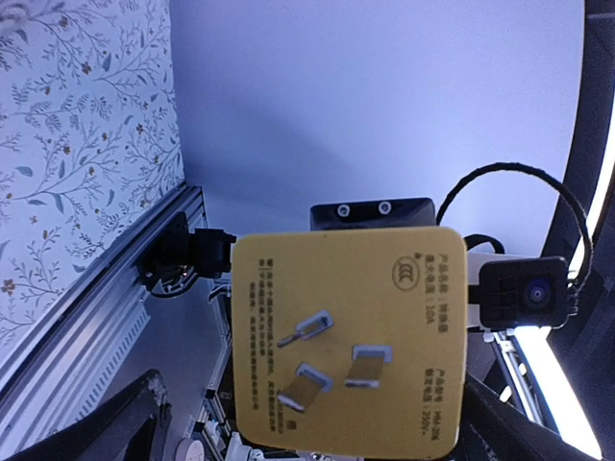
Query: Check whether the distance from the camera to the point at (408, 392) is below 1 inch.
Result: No
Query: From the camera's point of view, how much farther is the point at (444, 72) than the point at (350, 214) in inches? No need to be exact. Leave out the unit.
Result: 14
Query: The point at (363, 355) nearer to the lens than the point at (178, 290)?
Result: Yes
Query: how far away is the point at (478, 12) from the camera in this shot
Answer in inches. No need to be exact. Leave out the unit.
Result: 19
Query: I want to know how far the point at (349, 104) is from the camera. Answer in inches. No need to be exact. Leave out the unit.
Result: 25
